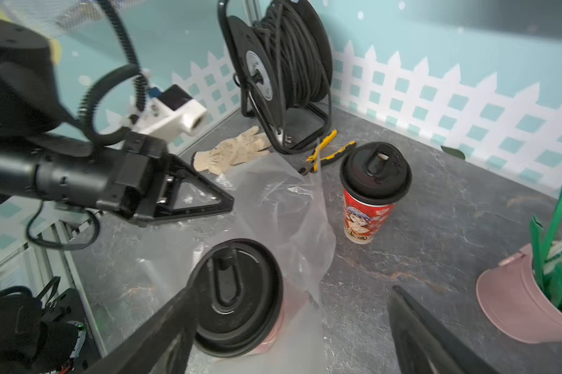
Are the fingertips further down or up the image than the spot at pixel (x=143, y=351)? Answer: up
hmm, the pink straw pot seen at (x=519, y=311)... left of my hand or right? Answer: right
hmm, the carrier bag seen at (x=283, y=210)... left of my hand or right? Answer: left
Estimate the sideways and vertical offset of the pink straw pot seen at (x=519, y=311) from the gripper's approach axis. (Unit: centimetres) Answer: 28.0 cm right, 16.3 cm down
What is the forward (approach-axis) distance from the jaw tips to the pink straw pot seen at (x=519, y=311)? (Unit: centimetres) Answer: roughly 10.9 cm
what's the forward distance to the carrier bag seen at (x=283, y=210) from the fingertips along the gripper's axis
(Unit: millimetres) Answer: roughly 326 mm
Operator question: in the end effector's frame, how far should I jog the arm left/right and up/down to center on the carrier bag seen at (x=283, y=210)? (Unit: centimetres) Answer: 2.3 cm left, 16.6 cm down
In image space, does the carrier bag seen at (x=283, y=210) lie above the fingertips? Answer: yes
